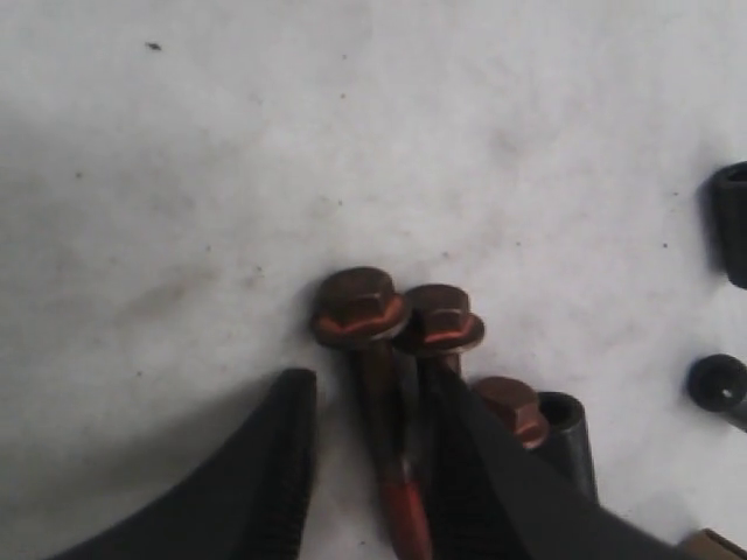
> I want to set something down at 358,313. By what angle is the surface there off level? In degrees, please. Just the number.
27
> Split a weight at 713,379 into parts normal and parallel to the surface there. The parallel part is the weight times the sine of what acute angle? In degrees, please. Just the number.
85
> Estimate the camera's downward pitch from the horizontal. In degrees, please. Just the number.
62
